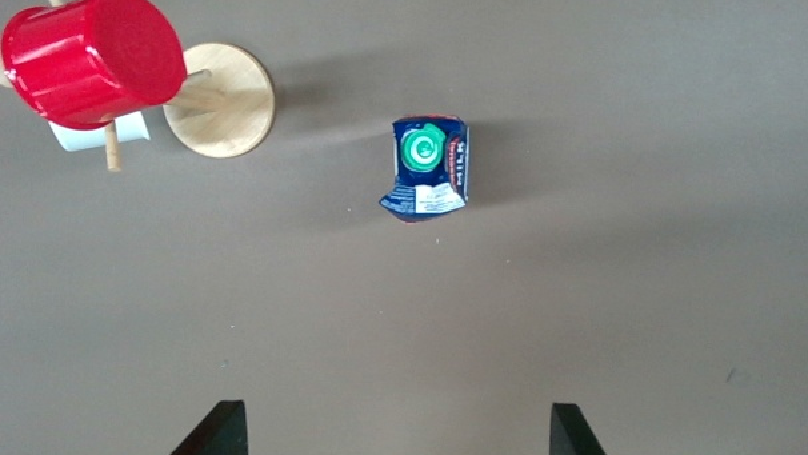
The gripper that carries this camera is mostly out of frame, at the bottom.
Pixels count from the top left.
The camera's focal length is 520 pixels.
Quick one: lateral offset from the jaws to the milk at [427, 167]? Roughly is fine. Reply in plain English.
Centering the tool tip on the milk at [427, 167] calls for a sideways translation of 7mm to the right.
